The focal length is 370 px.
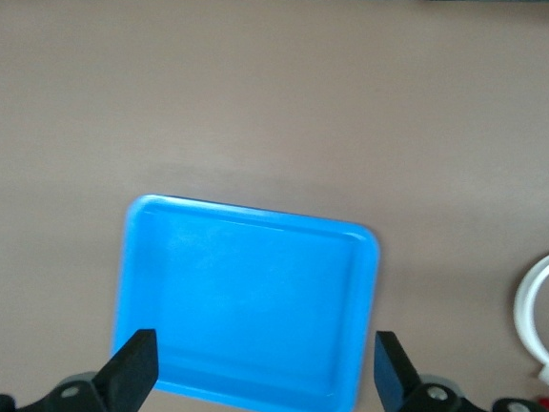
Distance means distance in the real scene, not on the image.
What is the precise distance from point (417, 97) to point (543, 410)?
438mm

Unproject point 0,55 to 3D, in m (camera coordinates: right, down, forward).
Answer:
(-0.400, -0.219, 0.555)

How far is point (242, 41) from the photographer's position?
1.646 feet

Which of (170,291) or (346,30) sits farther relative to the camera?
(170,291)

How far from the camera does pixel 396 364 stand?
11.9 centimetres

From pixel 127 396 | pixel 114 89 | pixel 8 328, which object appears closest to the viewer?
pixel 127 396

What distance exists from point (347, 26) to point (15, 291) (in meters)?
0.608

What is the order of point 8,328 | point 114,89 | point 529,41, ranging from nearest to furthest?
point 529,41 → point 114,89 → point 8,328

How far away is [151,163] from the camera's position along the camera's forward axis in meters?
0.524

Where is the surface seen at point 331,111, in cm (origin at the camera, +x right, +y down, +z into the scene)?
(7.5, -12.5, 48.5)

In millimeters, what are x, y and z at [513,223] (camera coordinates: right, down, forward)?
(303, 22, 454)

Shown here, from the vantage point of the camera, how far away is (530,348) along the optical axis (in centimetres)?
43.8

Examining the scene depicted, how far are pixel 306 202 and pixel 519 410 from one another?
0.407 m

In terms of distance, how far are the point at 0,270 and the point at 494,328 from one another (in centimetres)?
70.4

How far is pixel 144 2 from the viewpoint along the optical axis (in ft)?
1.710

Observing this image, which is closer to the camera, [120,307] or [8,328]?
[120,307]

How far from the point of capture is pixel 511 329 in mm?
457

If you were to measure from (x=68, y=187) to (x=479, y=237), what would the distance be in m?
0.572

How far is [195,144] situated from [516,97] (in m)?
0.419

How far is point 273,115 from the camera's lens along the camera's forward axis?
497 millimetres

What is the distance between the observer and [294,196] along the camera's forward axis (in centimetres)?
49.5

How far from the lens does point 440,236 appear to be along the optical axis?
1.534ft
